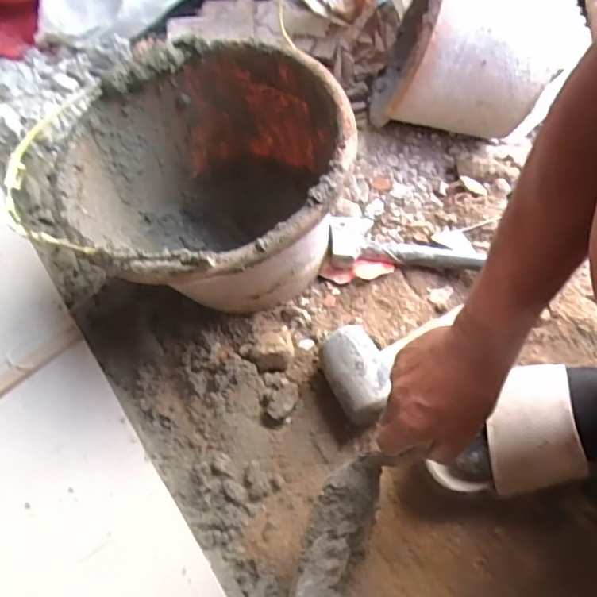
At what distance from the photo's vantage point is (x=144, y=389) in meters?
0.559

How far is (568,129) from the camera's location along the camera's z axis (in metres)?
0.310

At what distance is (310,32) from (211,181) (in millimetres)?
351

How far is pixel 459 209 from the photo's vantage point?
2.215 ft

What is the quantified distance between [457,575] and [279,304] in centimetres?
31.6

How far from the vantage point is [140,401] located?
542 millimetres

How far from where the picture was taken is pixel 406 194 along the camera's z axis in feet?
2.325

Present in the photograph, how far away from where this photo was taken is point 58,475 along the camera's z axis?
469 millimetres

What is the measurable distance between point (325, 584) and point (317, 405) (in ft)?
0.566

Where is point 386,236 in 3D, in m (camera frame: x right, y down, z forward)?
(0.110, -0.077, 0.660)

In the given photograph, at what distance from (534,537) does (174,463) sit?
0.327 metres

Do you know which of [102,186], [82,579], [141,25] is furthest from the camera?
[141,25]

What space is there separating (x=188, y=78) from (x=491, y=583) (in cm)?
56.5

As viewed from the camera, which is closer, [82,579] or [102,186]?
[82,579]

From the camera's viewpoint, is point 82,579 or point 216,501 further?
point 216,501

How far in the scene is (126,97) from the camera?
0.548 meters

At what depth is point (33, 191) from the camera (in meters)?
0.703

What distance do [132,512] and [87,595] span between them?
0.067m

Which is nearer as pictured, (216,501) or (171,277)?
(171,277)

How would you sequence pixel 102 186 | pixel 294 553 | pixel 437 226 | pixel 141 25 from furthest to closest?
pixel 141 25
pixel 437 226
pixel 102 186
pixel 294 553

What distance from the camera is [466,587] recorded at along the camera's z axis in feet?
1.445

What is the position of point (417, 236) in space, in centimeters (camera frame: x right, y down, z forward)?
(15.0, -7.8, 65.9)

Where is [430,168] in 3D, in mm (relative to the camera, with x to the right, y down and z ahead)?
(190, -186, 752)
